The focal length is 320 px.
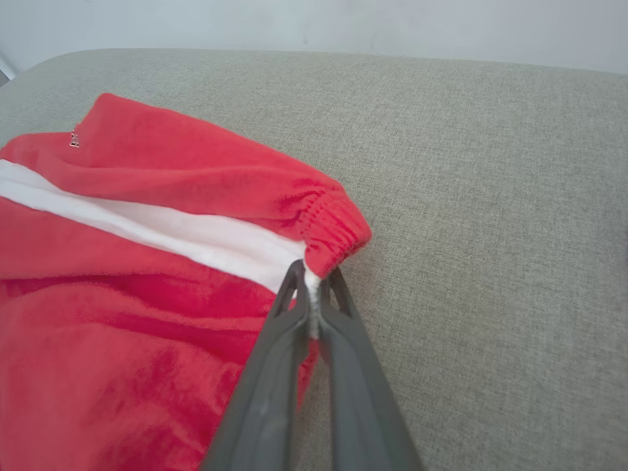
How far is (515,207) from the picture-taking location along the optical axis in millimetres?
150

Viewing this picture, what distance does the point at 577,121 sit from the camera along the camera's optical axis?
179mm

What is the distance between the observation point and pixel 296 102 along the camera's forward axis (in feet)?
0.767

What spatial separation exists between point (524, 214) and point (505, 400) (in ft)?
0.275

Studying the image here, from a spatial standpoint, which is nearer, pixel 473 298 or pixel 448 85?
pixel 473 298

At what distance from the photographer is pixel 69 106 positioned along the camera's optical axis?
30.3 centimetres

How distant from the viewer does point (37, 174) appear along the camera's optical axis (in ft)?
0.661

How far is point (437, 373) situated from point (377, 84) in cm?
20.3

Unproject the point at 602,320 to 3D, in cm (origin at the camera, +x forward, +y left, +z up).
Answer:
(11.5, -11.0, -3.2)

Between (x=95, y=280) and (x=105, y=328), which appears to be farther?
(x=95, y=280)

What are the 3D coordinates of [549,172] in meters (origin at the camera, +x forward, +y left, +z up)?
(0.159, -0.121, 0.032)

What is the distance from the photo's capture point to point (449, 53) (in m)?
0.391

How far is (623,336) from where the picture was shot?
0.111 metres

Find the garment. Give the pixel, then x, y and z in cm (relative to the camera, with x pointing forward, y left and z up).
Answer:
(101, 262), at (15.4, 10.1, -1.3)

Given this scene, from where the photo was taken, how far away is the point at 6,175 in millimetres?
204

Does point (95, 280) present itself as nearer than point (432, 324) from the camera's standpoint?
No

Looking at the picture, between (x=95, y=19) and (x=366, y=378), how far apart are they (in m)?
0.791

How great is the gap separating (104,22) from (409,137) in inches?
26.75
